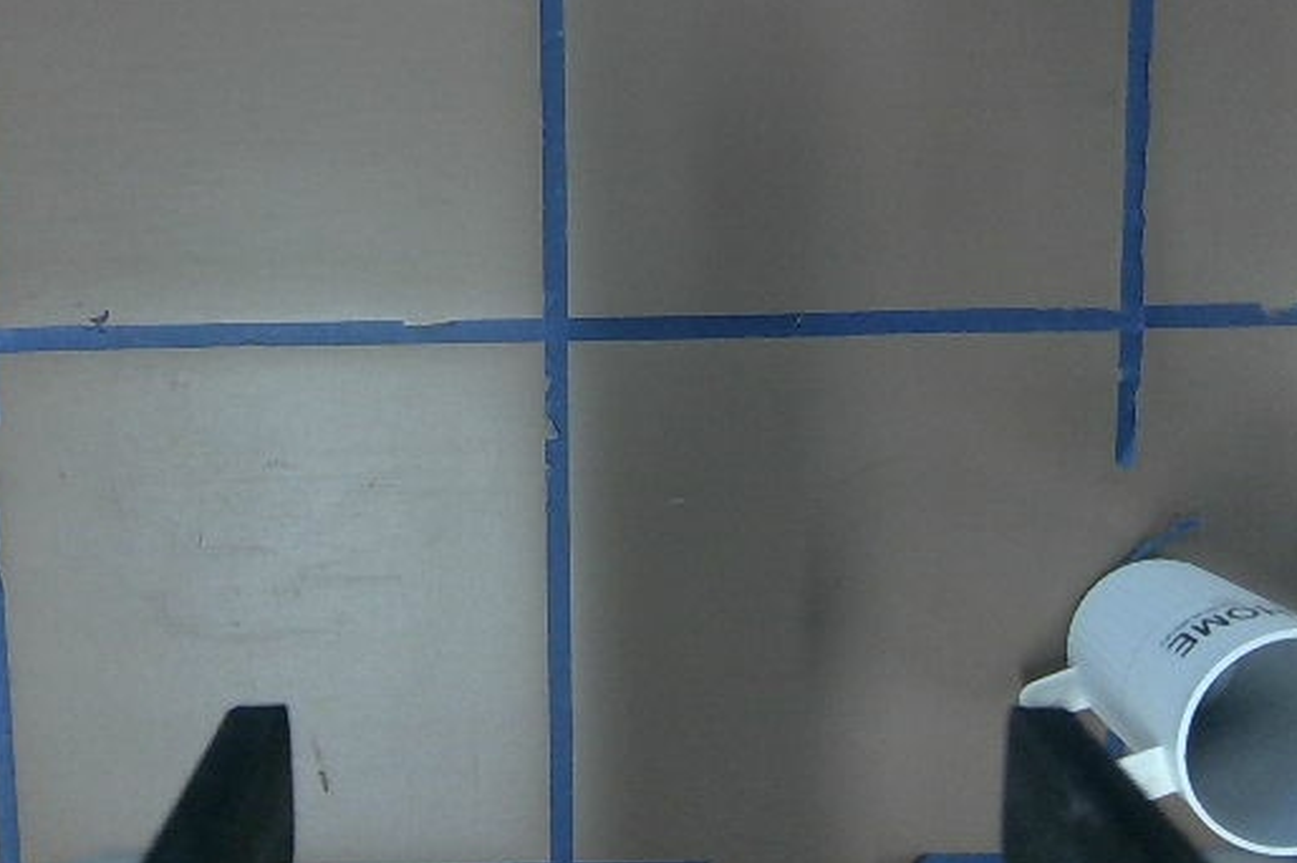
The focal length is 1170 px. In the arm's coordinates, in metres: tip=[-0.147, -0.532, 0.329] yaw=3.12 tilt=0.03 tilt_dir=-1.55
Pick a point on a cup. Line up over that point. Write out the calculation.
Cup: pixel (1156, 649)
Spot straight below the gripper: (580, 387)
Offset right in the image ~ 0.215 m
Offset up in the image ~ -0.092 m
Image right, in the arm's axes = (cos(yaw), sin(yaw)) = (cos(3.12), sin(3.12)) = (-1.000, 0.022)
Image up, in the arm's axes = (-sin(yaw), cos(yaw)) = (-0.022, -1.000)
Move = offset right * image right + offset up * image up = 0.215 * (-1.000, 0.022) + (-0.092) * (-0.022, -1.000) = (-0.213, 0.097) m
Target = tip + move = (-0.147, -0.532) + (-0.213, 0.097) = (-0.360, -0.435) m
Distance to move = sqrt((-0.213)**2 + 0.097**2) = 0.234 m
Already lined up (within 0.02 m)? 0.234 >= 0.02, so no
